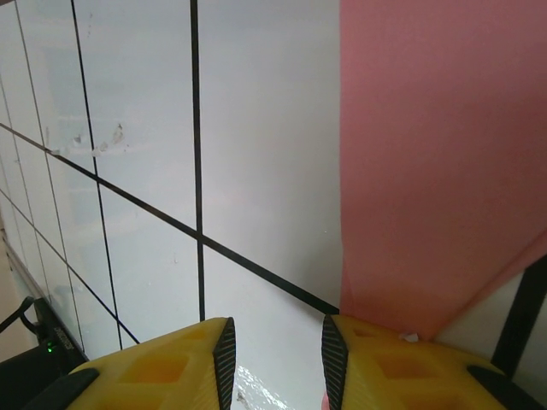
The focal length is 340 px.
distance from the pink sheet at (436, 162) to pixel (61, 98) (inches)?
Just about 8.7 in.
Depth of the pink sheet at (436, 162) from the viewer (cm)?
Approximately 6.5 cm.
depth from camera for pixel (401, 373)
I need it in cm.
I'd say 6.9 cm.
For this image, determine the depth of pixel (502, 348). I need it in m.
It's 0.065 m away.
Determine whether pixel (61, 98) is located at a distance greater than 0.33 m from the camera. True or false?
false
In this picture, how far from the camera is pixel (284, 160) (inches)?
About 3.6 in.
